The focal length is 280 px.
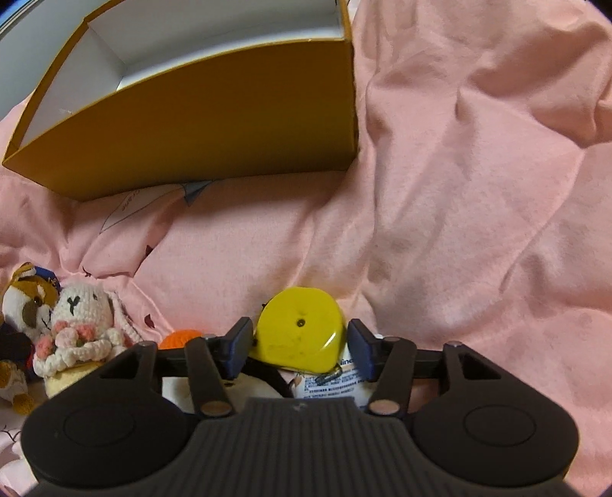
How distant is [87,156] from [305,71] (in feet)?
0.530

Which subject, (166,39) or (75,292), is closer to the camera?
(75,292)

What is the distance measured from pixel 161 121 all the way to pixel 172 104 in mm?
16

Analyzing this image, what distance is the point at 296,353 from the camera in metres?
0.118

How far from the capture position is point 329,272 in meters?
0.151

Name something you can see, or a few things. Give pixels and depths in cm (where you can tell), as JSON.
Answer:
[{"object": "yellow tape measure", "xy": [298, 333], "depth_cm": 12.2}, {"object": "printed label", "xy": [329, 386], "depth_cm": 11.5}, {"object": "bear", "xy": [27, 302]}]

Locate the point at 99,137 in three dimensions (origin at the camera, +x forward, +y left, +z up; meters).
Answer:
(0.134, 0.127, 0.075)

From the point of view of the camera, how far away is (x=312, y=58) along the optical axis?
96 millimetres

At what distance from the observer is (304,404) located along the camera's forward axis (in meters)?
0.057

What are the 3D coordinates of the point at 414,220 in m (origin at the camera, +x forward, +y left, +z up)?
(0.118, -0.051, 0.016)

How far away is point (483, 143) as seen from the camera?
0.350 feet

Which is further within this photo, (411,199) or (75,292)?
(75,292)

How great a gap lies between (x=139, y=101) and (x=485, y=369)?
0.605 ft

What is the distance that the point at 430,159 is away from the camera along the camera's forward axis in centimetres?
12.3

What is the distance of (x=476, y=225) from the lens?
101 mm

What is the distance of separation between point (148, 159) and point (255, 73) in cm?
10.4

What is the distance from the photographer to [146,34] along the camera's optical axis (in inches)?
9.02

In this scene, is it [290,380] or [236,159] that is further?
[236,159]
